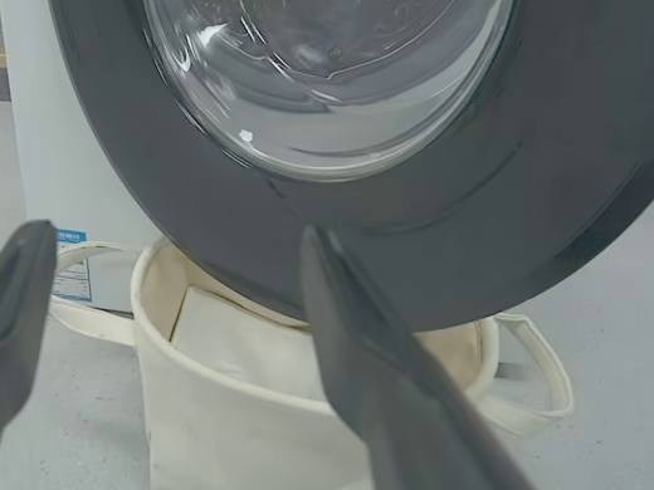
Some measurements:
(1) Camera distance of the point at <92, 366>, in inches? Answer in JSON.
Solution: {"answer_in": 28.0}
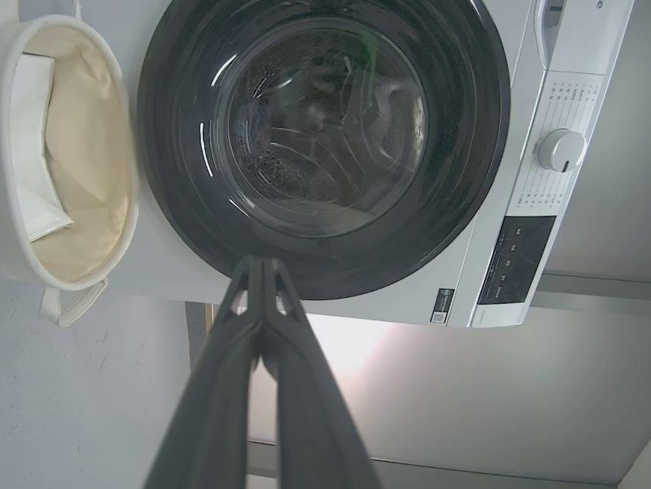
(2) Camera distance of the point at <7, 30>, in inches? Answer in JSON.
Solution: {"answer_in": 10.4}
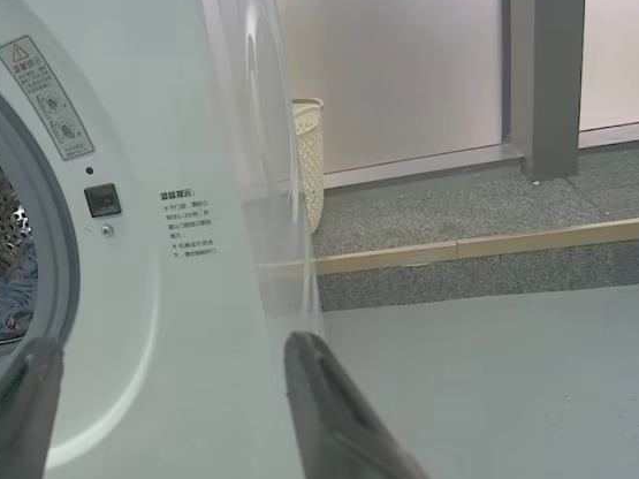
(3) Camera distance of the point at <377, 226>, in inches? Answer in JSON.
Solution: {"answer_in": 46.4}
